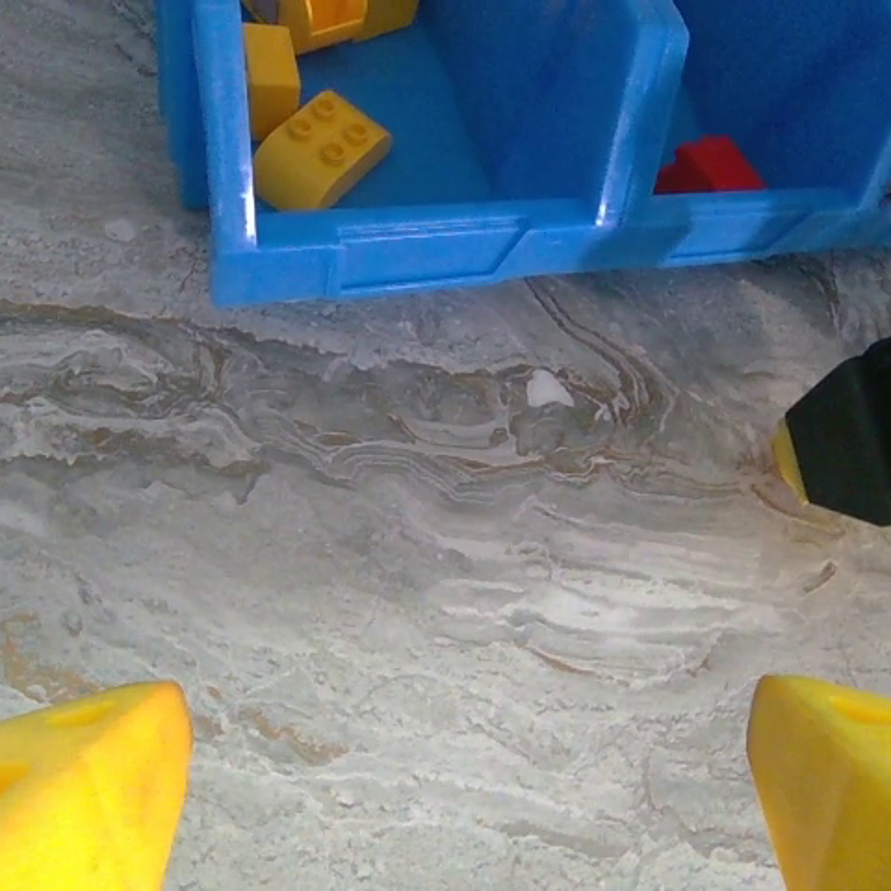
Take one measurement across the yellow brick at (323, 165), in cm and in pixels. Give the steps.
Actual size ≈ 3.5 cm
Opposite edges: (284, 122), (347, 190)
Apparent size = sqrt((347 - 284)^2 + (190 - 122)^2) = 93 px
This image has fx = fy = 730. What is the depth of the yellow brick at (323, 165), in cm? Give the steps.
Distance from the camera = focal length * actual size / apparent size = 730 * 3.5 / 93 = 27.5 cm
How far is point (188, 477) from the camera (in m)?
0.249
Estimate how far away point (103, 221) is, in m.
0.274
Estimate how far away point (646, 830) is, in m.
0.254
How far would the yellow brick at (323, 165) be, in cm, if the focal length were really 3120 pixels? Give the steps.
Distance from the camera = focal length * actual size / apparent size = 3120 * 3.5 / 93 = 117.4 cm
